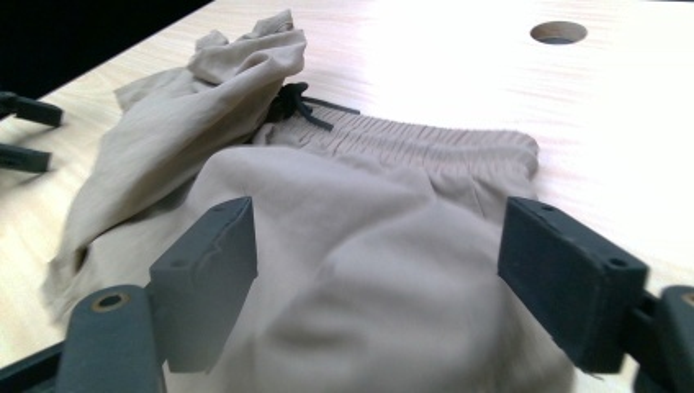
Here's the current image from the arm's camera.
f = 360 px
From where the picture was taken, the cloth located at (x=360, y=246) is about 175 mm away.
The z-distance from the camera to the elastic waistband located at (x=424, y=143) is 254 mm.
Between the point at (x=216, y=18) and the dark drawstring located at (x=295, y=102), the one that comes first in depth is the dark drawstring located at (x=295, y=102).
